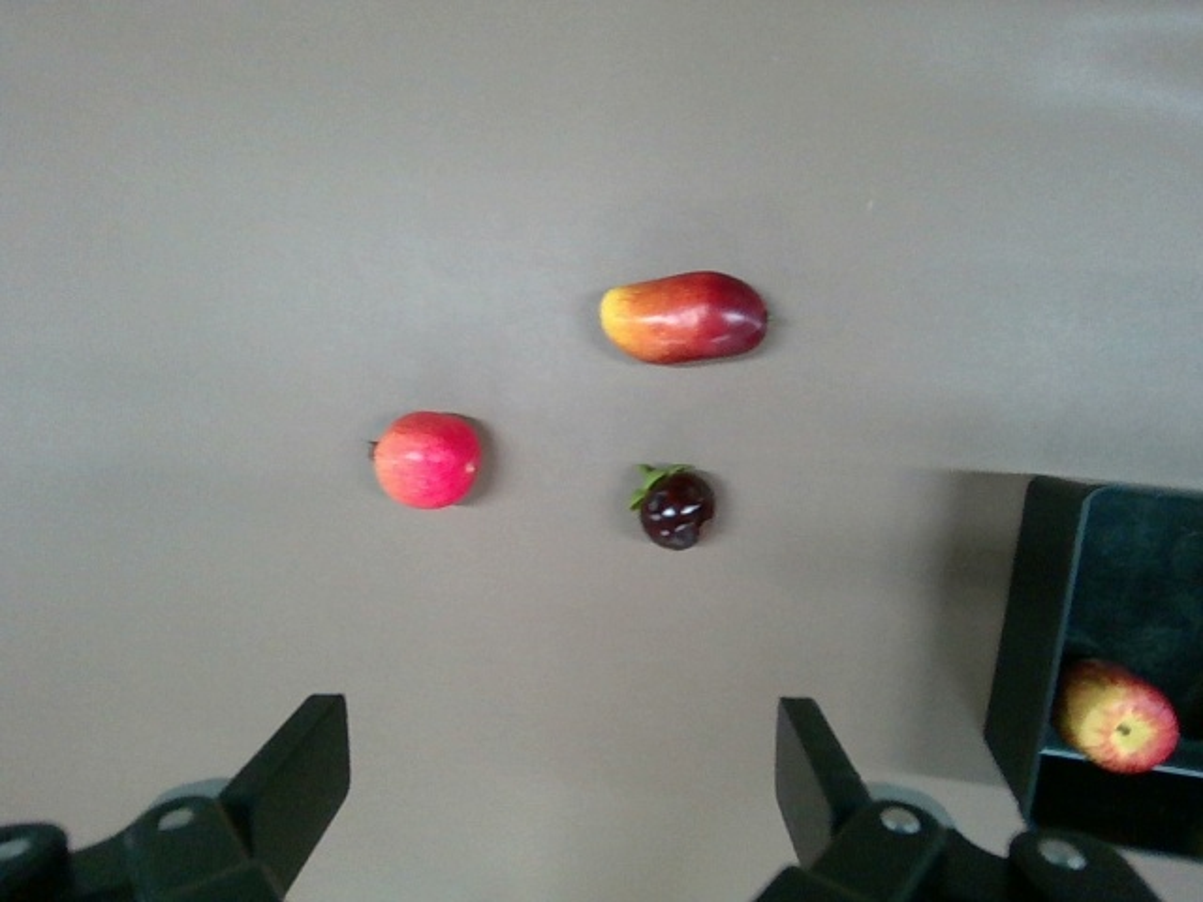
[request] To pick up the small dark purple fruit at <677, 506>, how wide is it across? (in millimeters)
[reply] 50 mm
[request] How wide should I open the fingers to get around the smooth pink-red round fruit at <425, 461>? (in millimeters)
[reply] 82 mm
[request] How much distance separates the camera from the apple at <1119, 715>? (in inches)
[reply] 20 in
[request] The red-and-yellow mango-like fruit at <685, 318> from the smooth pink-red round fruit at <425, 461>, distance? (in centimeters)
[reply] 22 cm
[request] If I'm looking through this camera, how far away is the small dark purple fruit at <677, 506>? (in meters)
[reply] 0.54 m
